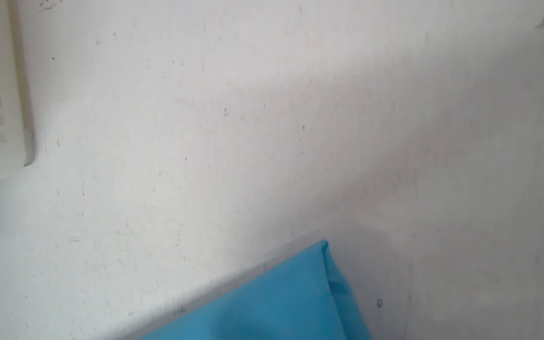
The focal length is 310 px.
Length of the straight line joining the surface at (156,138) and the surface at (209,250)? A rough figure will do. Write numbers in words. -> five centimetres
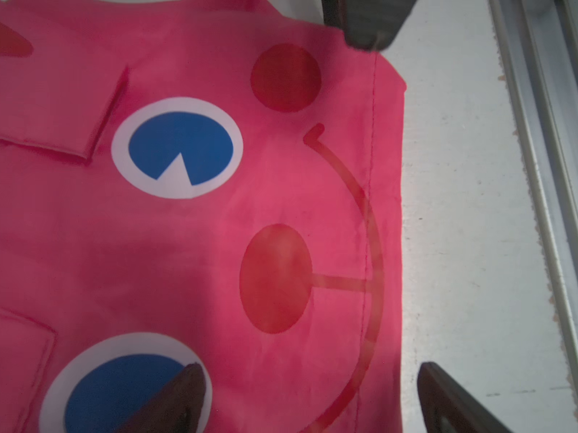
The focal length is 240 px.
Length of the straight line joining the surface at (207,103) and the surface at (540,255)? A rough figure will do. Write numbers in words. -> nineteen centimetres
